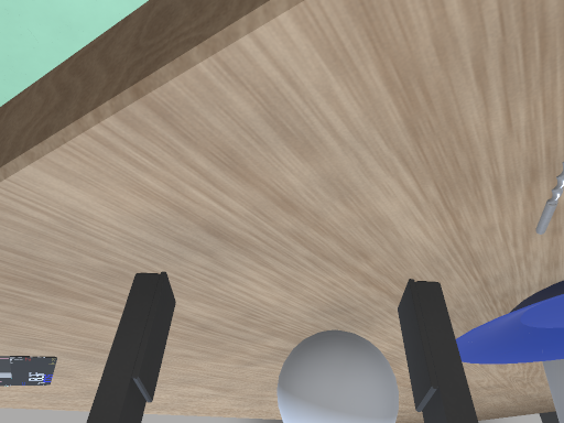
1. How far ahead of the fingertips is the drill bit, measured along the gripper's pointing direction?
2.6 cm.
2. How far sideways must you move the gripper to be aligned with the ball?
Right by 2.5 cm.
3. In gripper-forward terms, how far away is point (226, 238) from the tips?
1.8 cm.
4. Which is closer to the gripper's fingertips, the card or point (489, 216)?
Point (489, 216).
5. Does reaching the drill bit mean moving the hand left or right?
Right.
6. How far must you still advance to be level with the ball?
1.4 cm.
7. I'd like the distance from the camera to point (6, 293).
15.8 cm.
